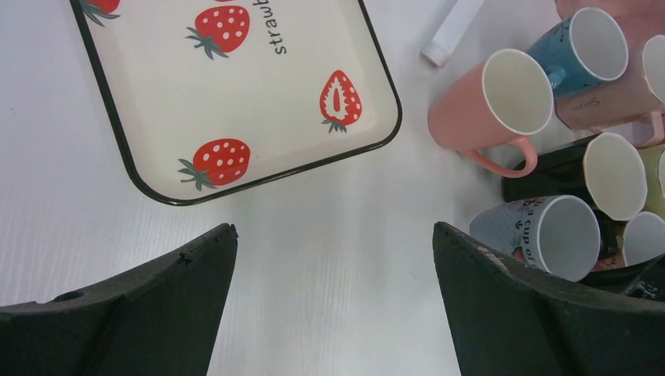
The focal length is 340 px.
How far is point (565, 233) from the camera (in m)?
0.290
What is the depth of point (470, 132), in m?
0.326
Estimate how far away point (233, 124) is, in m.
0.316
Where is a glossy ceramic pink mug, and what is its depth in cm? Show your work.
Location: (477, 107)
Edges: (472, 159), (525, 53)
Apparent span = √((525 − 472)² + (159 − 53)²) = 119 px
Actual span ≈ 11.4 cm
Distance from the camera = focal length × actual span / apparent span = 340 × 11.4 / 119 = 32.6 cm
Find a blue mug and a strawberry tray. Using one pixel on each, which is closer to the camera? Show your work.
Blue mug: pixel (580, 50), depth ≈ 35.8 cm
Strawberry tray: pixel (245, 82), depth ≈ 32.5 cm
Comparison: 32.5 < 35.8
Closer to the camera: strawberry tray
